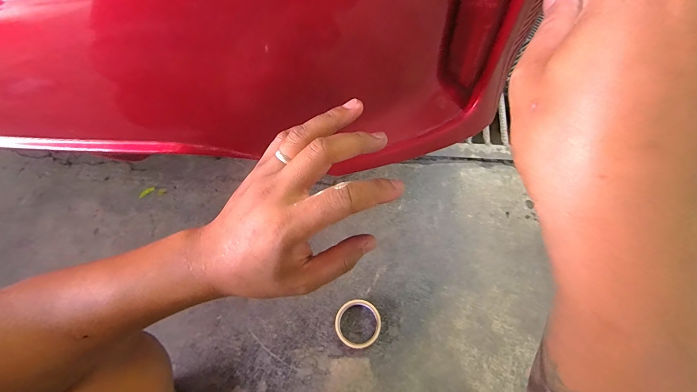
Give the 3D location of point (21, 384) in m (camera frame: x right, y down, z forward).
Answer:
(-0.228, 0.131, 0.223)

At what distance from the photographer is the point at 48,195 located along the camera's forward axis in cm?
90.6

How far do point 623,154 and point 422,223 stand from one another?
2.083ft

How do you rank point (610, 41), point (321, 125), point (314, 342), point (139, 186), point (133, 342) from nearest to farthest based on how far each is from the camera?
point (610, 41), point (321, 125), point (133, 342), point (314, 342), point (139, 186)

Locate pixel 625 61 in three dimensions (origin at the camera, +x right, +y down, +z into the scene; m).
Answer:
(0.101, -0.049, 0.117)

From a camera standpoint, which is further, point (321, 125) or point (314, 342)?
point (314, 342)

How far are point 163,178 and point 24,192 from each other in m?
0.414

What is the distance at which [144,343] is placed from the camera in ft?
1.217

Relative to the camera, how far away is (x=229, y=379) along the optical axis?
2.093ft

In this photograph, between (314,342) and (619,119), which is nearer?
(619,119)

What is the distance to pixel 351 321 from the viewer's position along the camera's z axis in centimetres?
66.9

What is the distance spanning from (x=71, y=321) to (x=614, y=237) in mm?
332

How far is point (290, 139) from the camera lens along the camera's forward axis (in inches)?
8.94

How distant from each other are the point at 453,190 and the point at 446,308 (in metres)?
0.296

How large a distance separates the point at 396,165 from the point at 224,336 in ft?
1.921

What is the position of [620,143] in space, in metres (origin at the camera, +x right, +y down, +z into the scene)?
(0.104, -0.020, 0.122)

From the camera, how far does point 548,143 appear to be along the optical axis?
14.0 cm

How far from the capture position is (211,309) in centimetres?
70.6

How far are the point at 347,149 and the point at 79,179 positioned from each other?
104.9 centimetres

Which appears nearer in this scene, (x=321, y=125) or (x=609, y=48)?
(x=609, y=48)

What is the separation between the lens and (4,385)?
0.218m

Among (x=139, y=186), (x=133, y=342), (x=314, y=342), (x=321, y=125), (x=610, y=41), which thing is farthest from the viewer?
(x=139, y=186)

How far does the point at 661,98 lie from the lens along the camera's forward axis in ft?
0.380
